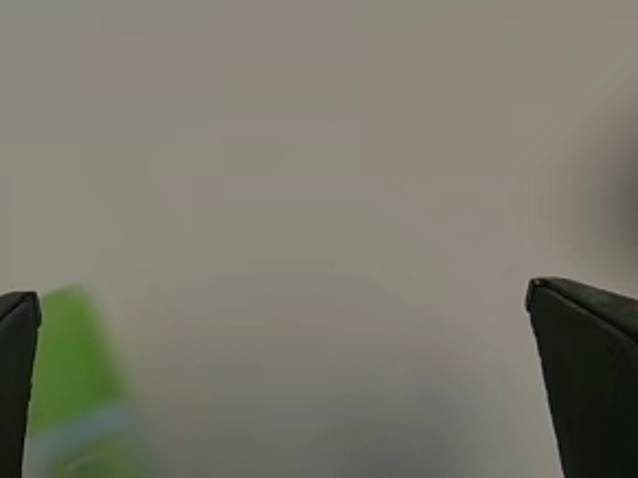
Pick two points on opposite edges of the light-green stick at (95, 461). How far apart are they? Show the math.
Real size: about 2.1 cm
Edge pixels: (48, 476), (138, 449)
Size in the image = sqrt((138 - 48)^2 + (476 - 449)^2) = 94 px
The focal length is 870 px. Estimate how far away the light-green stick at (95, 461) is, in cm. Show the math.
Distance from the camera = focal length * real size / size in the image = 870 * 2.1 / 94 = 19.4 cm
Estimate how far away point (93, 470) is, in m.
0.20
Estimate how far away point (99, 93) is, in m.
0.25
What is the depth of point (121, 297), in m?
0.22
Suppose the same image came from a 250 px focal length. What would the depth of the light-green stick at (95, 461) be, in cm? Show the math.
Distance from the camera = focal length * real size / size in the image = 250 * 2.1 / 94 = 5.6 cm
